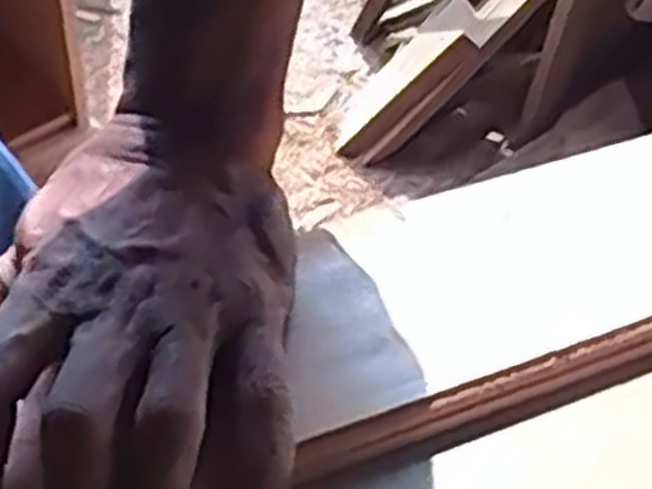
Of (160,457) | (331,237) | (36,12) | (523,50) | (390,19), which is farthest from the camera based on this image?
(390,19)

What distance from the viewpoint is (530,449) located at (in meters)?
0.325

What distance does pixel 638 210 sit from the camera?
0.385 meters

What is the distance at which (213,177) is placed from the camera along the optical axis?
33.8cm

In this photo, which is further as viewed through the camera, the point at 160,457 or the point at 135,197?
the point at 135,197

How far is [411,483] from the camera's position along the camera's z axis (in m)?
0.316

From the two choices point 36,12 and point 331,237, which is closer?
point 331,237

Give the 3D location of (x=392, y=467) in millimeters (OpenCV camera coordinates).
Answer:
(22, 72, 319)

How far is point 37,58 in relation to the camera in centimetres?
148.3

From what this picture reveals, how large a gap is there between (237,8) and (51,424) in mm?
149

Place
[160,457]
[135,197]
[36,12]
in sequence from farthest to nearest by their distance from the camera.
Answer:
[36,12]
[135,197]
[160,457]

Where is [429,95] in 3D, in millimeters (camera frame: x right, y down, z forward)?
(198, -284, 1838)

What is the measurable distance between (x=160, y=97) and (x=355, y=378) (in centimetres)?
11.6

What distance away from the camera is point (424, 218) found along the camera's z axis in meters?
0.379

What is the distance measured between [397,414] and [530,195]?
112 millimetres

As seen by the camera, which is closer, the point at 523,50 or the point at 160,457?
the point at 160,457

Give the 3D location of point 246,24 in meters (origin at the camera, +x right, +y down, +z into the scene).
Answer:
(-0.027, -0.076, 0.338)

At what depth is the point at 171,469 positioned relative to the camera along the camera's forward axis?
0.282m

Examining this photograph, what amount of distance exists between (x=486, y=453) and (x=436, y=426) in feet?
0.064

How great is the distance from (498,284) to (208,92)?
0.130 meters

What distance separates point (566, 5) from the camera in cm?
158.0

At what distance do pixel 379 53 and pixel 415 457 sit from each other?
5.511 ft

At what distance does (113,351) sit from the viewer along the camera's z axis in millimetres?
288
